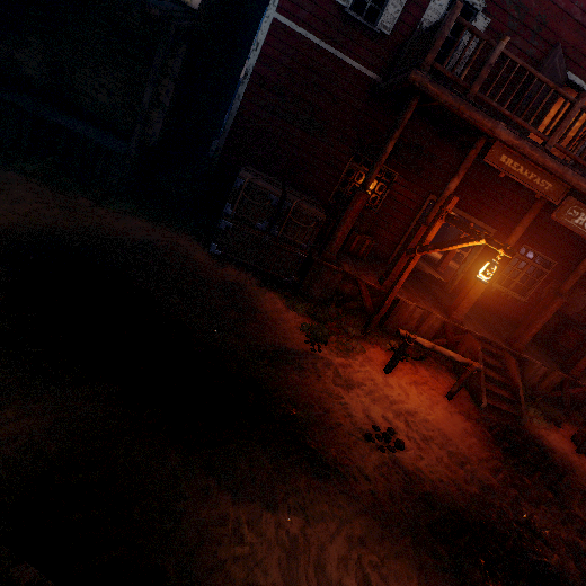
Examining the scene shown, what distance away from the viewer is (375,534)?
3725mm

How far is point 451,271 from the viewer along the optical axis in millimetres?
16641

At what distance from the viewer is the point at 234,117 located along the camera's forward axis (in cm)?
940

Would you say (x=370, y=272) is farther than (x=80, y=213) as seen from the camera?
Yes

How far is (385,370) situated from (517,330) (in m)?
4.71

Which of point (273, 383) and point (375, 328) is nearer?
point (273, 383)

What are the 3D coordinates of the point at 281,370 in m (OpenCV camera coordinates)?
(-0.17, 1.17, 5.47)

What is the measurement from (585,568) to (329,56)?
424 inches

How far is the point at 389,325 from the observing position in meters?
8.71

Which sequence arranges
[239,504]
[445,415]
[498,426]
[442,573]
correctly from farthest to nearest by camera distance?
[498,426] > [445,415] > [442,573] > [239,504]

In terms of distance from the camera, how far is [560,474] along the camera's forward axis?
6.73 meters

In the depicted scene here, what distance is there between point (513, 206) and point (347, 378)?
26.6ft

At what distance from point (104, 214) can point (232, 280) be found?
2.83 metres

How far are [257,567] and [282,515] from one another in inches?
21.4

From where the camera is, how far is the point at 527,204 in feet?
34.4

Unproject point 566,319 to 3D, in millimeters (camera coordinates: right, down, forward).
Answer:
(8967, 866, 11637)

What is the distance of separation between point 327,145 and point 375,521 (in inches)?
342

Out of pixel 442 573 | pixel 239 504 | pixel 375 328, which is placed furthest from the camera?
pixel 375 328

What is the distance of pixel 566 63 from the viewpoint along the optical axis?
9.01m

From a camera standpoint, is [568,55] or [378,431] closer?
[378,431]

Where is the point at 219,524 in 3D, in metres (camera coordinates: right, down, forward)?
(-0.63, 2.00, 3.10)

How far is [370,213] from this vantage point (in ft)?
30.4

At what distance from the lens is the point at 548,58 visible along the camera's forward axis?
26.2ft
